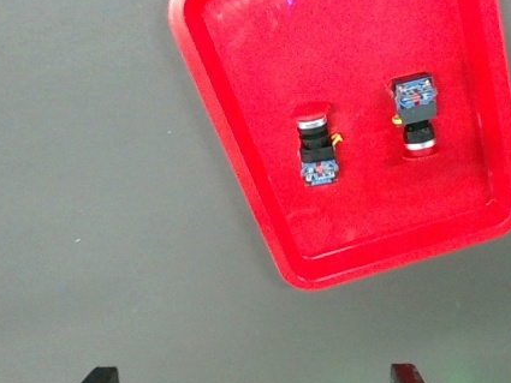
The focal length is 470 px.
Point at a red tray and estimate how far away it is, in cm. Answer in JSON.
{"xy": [319, 13], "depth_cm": 41.4}
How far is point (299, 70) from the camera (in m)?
0.437
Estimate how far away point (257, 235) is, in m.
0.515
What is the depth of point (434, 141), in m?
0.438
